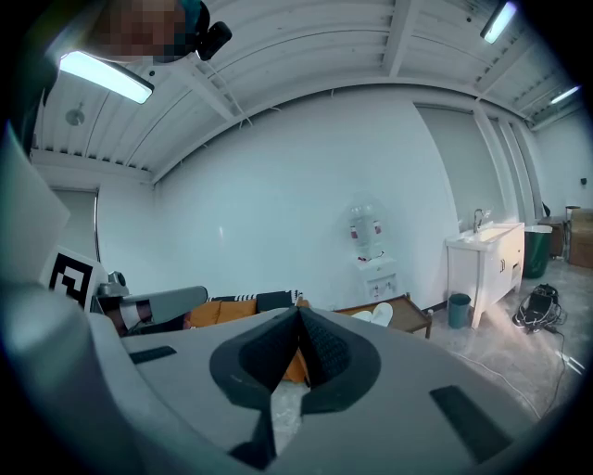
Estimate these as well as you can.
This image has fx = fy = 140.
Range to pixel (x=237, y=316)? 1.294 meters
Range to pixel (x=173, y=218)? 1.792 meters
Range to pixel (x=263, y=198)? 1.443 meters
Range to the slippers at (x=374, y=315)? 0.639 meters
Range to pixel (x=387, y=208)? 1.183 meters
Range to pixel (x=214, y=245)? 1.615 meters
